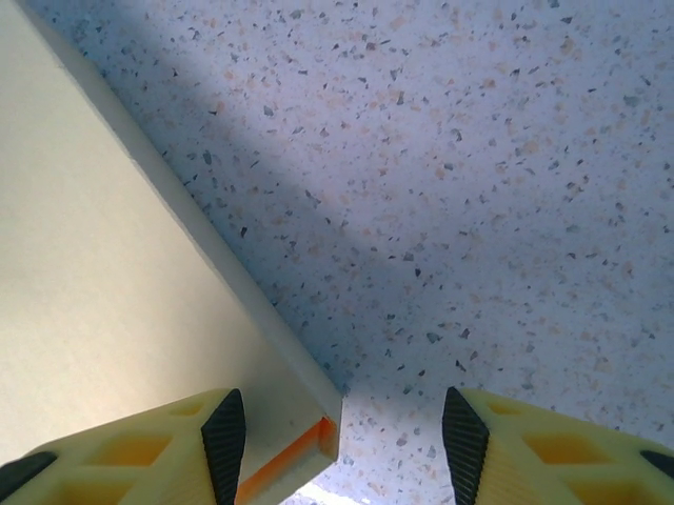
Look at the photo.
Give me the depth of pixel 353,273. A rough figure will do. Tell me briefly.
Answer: Its depth is about 13 cm.
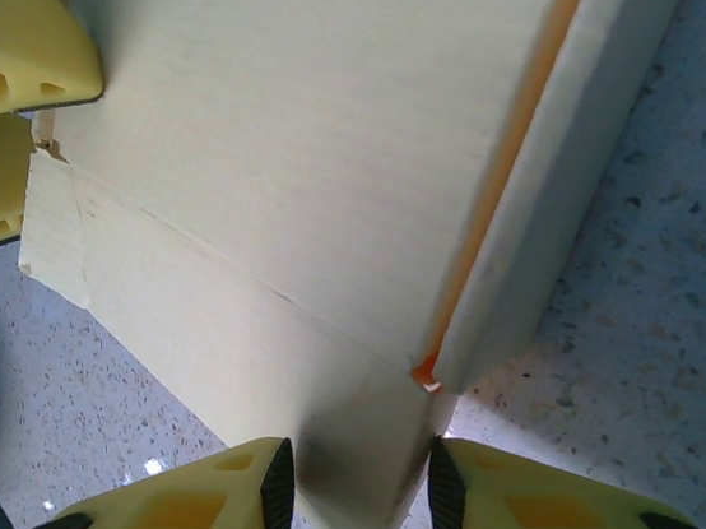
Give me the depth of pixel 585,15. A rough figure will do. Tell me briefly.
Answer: Its depth is about 6 cm.
